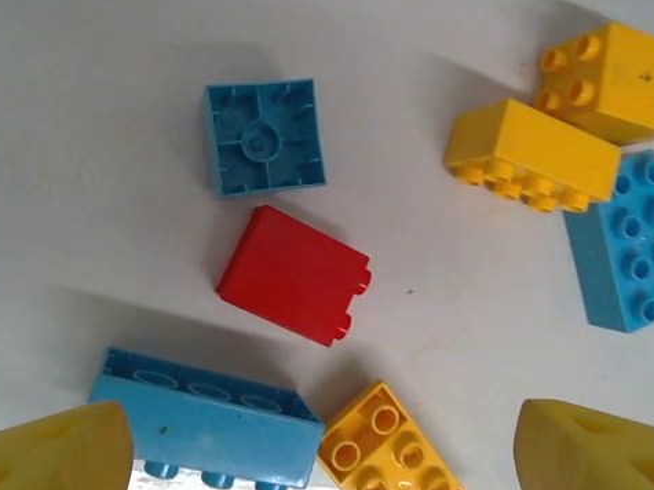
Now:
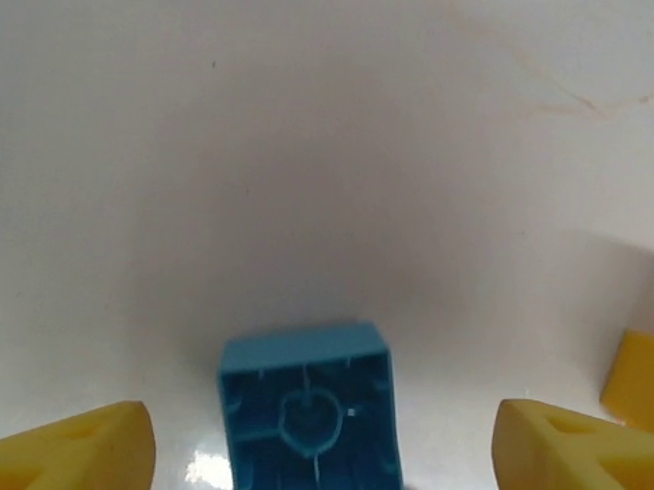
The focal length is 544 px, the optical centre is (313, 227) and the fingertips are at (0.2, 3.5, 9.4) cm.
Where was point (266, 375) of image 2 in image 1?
[236, 92]
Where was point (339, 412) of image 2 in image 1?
[279, 138]
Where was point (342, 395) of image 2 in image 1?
[280, 130]
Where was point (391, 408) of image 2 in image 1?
[315, 120]
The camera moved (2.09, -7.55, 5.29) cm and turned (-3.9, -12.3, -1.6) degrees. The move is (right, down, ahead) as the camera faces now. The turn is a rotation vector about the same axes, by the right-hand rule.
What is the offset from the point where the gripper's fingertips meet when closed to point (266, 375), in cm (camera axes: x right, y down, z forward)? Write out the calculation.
In image 1: (236, 92)
Lens distortion: small
Corrected for the turn = (236, 92) rotated by (3.9, 12.3, 1.6) degrees = (357, 52)
Disparity in y = 52 - 375 = -323 px
Pixels from centre = 52 - 227 = -175 px
Depth = (focal length × move down - pixels from centre × move ahead) / disparity = (544 × (-7.55) - (-175) × 5.29) / (-323) = (-4107.2 - (-925.75)) / (-323) = -3181.45 / (-323) = 9.8 cm
Right of the camera = (x - centre x) × depth / focal length = (266 - 313) × 9.8 / 544 = -0.8 cm
Down from the camera = (y - centre y) × depth / focal length = (375 - 227) × 9.8 / 544 = 2.7 cm
From the fingertips = (right, down, depth) - fingertips = (-0.8, 2.7, 9.8) - (0.2, 3.5, 9.4) = (-1.0, -0.8, 0.4) cm
Between the fingers? maybe
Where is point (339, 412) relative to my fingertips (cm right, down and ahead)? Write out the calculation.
In image 1: (279, 138)
Lens distortion: small
Corrected for the turn = (279, 138) rotated by (3.9, 12.3, 1.6) degrees = (400, 99)
Disparity in y = 99 - 412 = -313 px
Pixels from centre = 99 - 227 = -128 px
Depth = (focal length × move down - pixels from centre × move ahead) / disparity = (544 × (-7.55) - (-128) × 5.29) / (-313) = (-4107.2 - (-677.12)) / (-313) = -3430.08 / (-313) = 11.0 cm
Right of the camera = (x - centre x) × depth / focal length = (339 - 313) × 11.0 / 544 = 0.5 cm
Down from the camera = (y - centre y) × depth / focal length = (412 - 227) × 11.0 / 544 = 3.7 cm
From the fingertips = (right, down, depth) - fingertips = (0.5, 3.7, 11.0) - (0.2, 3.5, 9.4) = (0.3, 0.2, 1.6) cm
Between the fingers? maybe
